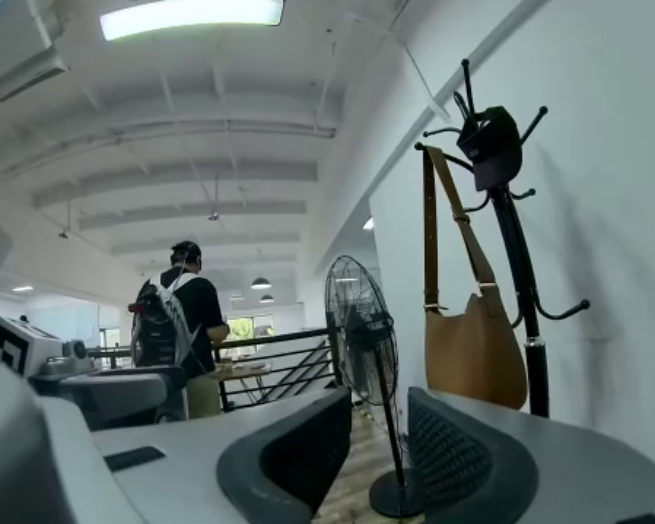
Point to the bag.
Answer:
[477,355]

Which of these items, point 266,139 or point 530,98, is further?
point 266,139

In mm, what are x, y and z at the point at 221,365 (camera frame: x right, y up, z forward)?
(-1149, -1049, 2130)

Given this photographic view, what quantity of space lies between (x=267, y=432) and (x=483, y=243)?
3.309 feet

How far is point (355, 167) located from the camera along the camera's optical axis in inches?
83.62

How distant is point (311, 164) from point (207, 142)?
165.6cm

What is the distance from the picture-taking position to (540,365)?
0.324 meters

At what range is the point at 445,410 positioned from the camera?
73 millimetres

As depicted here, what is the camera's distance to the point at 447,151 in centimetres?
98.0

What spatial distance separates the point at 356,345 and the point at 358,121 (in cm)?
207.6

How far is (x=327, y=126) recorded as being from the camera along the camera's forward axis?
2627 mm

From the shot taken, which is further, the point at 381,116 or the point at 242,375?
the point at 242,375

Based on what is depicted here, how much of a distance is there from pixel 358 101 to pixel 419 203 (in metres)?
1.544

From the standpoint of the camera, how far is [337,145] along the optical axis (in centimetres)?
269.8

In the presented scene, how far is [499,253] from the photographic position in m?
0.710

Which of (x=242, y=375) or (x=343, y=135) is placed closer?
(x=242, y=375)

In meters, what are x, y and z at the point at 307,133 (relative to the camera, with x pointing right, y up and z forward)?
(-0.309, 1.647, 2.689)

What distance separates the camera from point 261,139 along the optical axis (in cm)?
296.0
